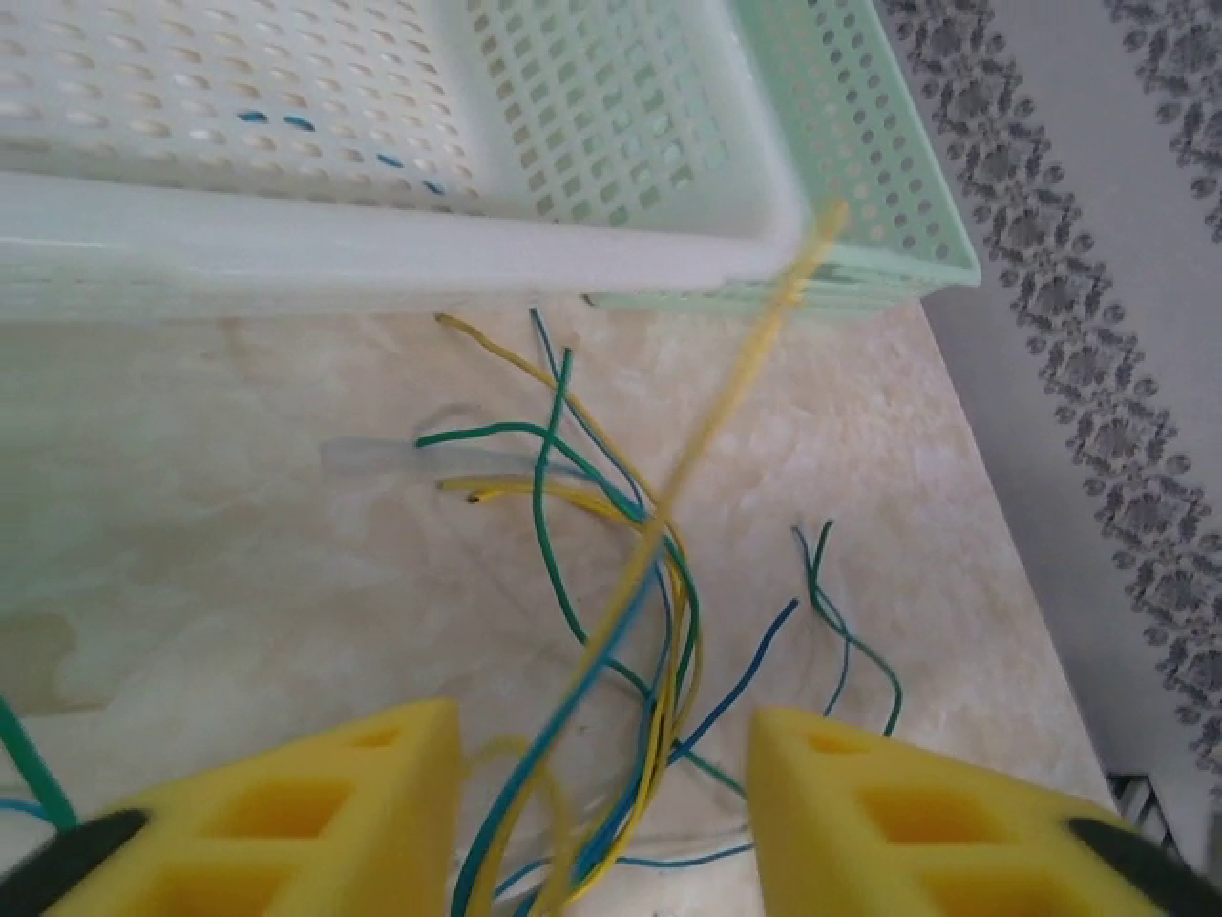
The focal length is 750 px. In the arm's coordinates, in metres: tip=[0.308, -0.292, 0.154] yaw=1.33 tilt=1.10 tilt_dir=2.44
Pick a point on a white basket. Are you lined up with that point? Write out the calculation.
White basket: pixel (382, 239)
Where the gripper would land if lowered straight down: (239, 785)
Gap right in the image: about -0.029 m (measured parallel to the ground, though from here the point appears right of the landing spot)
Gap up in the image: about 0.085 m
Image right, in the arm's axes = (cos(yaw), sin(yaw)) = (cos(1.33), sin(1.33)) = (0.238, 0.971)
Image up, in the arm's axes = (-sin(yaw), cos(yaw)) = (-0.971, 0.238)
Move = gap right * image right + gap up * image up = -0.029 * (0.238, 0.971) + 0.085 * (-0.971, 0.238) = (-0.089, -0.008) m
Target = tip + move = (0.308, -0.292) + (-0.089, -0.008) = (0.219, -0.300) m
Length of the move = sqrt((-0.089)^2 + (-0.008)^2) = 0.089 m
Lined up (within 0.02 m)? 0.089 >= 0.02, so no
